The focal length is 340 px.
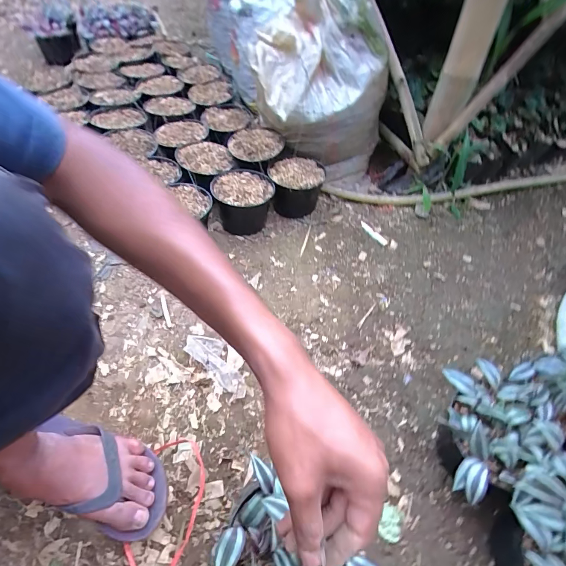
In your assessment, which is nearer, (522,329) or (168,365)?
(168,365)

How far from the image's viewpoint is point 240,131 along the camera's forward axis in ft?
3.030

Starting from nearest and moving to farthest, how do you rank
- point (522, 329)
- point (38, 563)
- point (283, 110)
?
1. point (38, 563)
2. point (522, 329)
3. point (283, 110)

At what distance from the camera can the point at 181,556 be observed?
1.514ft

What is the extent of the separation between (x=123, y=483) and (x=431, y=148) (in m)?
0.946

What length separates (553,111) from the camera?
106.8cm

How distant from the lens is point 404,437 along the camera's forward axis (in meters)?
0.575

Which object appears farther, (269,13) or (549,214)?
(269,13)

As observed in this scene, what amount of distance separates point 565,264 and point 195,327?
34.65 inches

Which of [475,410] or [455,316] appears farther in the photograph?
[455,316]

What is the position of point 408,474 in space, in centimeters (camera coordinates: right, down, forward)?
(19.8, 30.2, 54.1)

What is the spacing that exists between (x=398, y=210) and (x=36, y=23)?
5.141ft

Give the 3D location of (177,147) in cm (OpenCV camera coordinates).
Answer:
(-27.8, -35.9, 90.4)

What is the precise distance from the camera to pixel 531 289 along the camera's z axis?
0.778m

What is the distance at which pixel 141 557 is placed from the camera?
45.7cm

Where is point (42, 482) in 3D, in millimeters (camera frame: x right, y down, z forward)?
(-299, 248, 425)

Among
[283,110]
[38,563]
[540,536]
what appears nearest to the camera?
[540,536]

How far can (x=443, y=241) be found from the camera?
871 mm

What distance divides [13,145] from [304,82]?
749mm

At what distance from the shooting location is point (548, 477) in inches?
16.39

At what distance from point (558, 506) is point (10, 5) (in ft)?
8.415

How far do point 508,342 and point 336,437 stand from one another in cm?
64.2

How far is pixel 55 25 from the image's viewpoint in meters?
1.318
